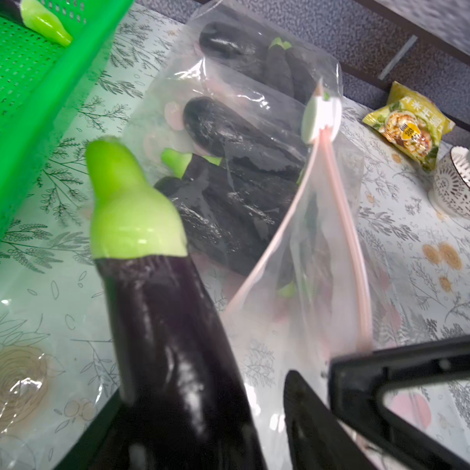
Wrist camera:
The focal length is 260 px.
### Which is closer to the end-of-arm tool, the green plastic basket at <18, 84> or the dark purple eggplant at <217, 128>? Reply in plain English.
My pick is the dark purple eggplant.

